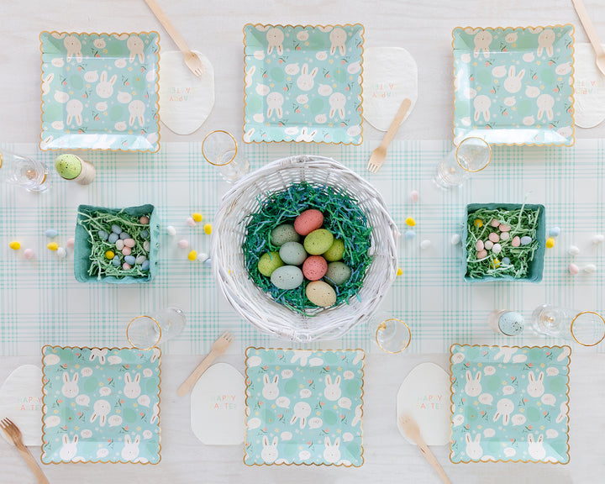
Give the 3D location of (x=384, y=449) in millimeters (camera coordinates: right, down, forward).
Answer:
(193, 489, 1042)

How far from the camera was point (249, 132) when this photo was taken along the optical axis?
39.7 inches

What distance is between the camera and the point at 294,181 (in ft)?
2.97

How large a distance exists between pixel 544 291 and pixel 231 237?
734mm

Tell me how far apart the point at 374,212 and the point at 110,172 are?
623mm

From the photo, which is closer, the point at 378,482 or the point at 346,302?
the point at 346,302

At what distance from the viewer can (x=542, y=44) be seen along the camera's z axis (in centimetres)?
101

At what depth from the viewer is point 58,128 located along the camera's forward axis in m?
1.02

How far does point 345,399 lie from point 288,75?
765 mm

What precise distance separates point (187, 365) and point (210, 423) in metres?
0.15

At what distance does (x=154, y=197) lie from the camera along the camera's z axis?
1033mm

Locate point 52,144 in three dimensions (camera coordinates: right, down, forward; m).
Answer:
(-0.57, -0.22, 1.01)

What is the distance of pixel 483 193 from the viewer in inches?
40.6

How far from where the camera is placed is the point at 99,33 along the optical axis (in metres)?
1.04

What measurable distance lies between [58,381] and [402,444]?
2.69 feet

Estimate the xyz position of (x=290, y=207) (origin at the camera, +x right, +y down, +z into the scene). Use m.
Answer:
(-0.02, -0.07, 0.89)

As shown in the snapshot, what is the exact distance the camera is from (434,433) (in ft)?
3.41

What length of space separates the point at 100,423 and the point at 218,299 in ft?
1.33

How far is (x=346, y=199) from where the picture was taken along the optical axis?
89 cm

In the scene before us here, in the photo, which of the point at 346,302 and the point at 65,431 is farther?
the point at 65,431
